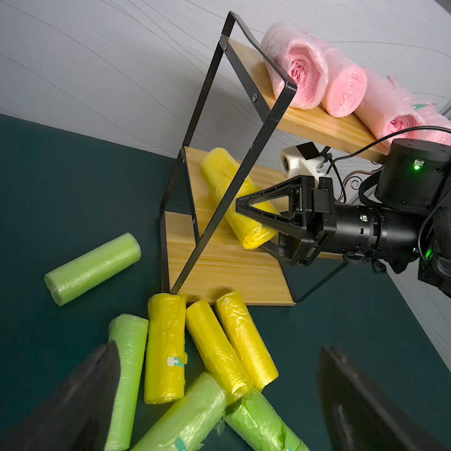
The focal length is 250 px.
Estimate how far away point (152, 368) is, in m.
0.337
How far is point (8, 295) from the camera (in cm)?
35.3
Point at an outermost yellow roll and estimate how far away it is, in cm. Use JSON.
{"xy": [232, 311], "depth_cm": 42.2}
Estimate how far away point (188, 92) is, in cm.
60.6
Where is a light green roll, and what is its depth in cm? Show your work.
Position in the image: (74, 277)
Endpoints: (86, 253), (101, 281)
Size in the image = sqrt((101 - 86)**2 + (281 - 253)**2) = 32 px
Physical size ~ 4.7 cm
Depth = focal length * physical size / size in the image = 250 * 4.7 / 32 = 36.7 cm
